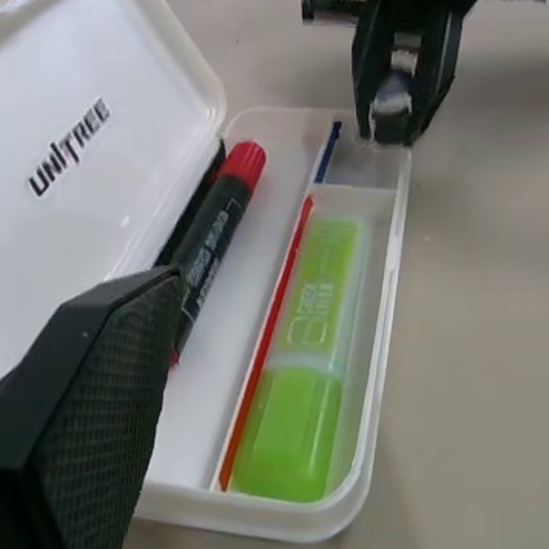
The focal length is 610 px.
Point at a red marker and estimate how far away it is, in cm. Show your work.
Location: (210, 238)
Edge pixels: (183, 239), (222, 256)
Span in the image = √((222 - 183)² + (256 - 239)²) = 43 px
Real span ≈ 1.6 cm
Distance from the camera = focal length · real span / span in the image = 610 · 1.6 / 43 = 22.7 cm
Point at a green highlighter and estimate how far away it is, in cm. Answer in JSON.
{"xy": [306, 355], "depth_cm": 19.6}
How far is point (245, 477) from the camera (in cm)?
16.7
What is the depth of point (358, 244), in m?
0.24
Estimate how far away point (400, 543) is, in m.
0.16
